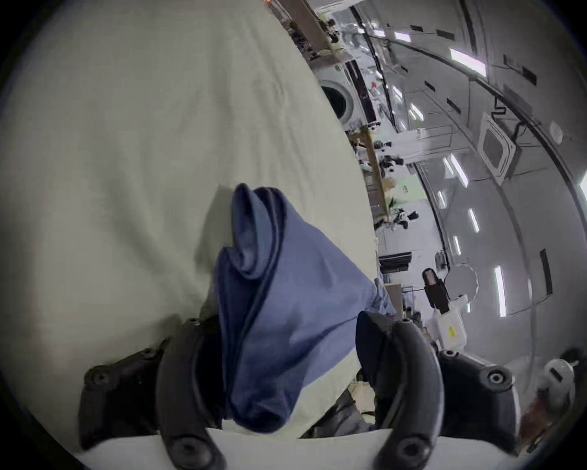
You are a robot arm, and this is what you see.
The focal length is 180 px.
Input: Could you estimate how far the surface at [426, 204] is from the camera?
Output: 5.10 m
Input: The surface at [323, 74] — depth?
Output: 0.93 m
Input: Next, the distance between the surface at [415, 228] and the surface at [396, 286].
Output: 2.76 m
